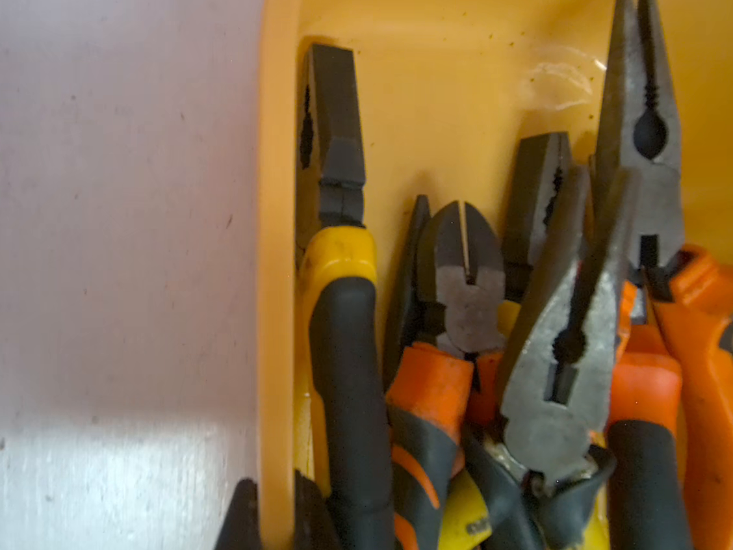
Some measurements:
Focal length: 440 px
- Is the pliers at (550, 390) less than 70 millimetres away from where the picture was taken? Return a boolean.
= false
- How far from the camera would you say the surface at (380, 526) is? I need it in millimeters. Digits only.
= 103
- Out of the surface at (406, 469) and the surface at (241, 524), which is closer in?
= surface at (241, 524)
- What's the camera depth reading for the surface at (2, 305)? I need it in millimeters. Digits only.
= 102
- How far does the surface at (112, 103) lie from the point of view of this shot? I need it in millimeters. Digits only.
= 109
- What's the distance to the surface at (189, 207) from the camera position? I need it in millimeters. Digits only.
= 121
- How far does the camera sit from the surface at (531, 19)? I need it in millimeters. Digits only.
= 151
